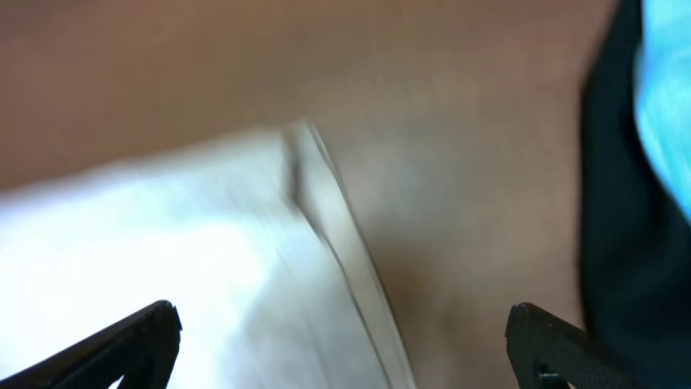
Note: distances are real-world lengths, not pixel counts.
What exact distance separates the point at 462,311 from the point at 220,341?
132mm

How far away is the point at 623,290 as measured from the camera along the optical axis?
16.2 centimetres

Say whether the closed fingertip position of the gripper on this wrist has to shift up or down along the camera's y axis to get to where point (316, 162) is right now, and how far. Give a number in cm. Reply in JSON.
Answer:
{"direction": "up", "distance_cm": 5.2}

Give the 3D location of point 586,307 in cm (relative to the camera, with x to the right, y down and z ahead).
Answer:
(11.9, 5.6, 16.9)

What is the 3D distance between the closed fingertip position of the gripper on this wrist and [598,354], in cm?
5.7

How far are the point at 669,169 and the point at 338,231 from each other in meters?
0.164

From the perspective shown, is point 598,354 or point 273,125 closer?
point 598,354

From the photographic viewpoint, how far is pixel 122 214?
211 mm

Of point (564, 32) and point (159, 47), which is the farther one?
point (159, 47)

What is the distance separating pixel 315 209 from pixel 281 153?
0.127ft

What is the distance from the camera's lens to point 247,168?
206 millimetres

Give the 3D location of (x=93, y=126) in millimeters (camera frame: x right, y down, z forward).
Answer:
(-159, -42, 222)

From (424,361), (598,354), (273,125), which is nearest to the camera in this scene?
(598,354)

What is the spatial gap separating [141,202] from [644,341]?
0.884ft

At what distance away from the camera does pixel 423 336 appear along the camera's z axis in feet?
0.595

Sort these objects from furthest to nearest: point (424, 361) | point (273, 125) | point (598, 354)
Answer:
point (273, 125) > point (424, 361) > point (598, 354)

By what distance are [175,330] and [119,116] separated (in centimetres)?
18.2

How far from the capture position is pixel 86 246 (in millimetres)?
211

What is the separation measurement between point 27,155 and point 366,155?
220 mm

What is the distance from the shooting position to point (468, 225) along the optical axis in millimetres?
187

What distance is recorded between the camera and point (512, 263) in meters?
0.181

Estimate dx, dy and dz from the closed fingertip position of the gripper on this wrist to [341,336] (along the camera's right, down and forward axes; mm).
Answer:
(0, 42, 91)

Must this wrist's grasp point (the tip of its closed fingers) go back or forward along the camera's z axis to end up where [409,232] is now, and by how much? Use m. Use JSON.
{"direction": "forward", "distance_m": 0.095}

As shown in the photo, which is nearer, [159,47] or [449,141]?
[449,141]

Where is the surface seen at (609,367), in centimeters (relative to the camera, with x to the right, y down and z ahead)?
(4.6, 3.0, 6.0)

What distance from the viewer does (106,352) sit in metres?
0.067

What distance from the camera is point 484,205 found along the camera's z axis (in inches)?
7.36
